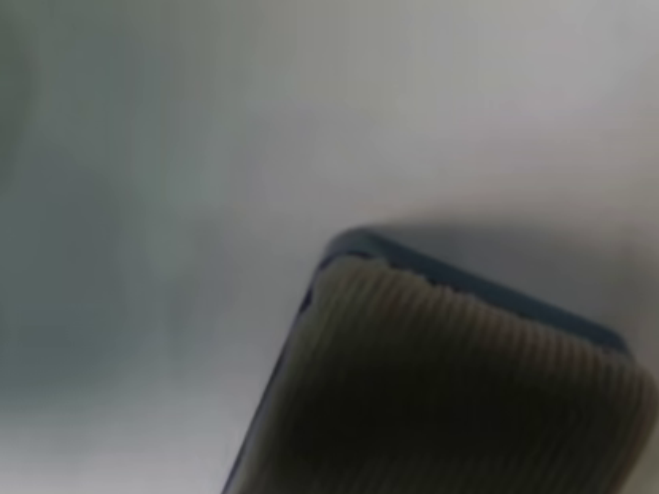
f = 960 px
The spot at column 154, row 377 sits 17.8 cm from the camera.
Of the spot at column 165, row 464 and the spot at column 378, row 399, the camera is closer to the spot at column 378, row 399.
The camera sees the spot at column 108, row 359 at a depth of 17.7 cm.
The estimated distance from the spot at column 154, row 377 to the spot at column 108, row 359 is 0.9 cm.
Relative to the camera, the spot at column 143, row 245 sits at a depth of 17.0 cm.
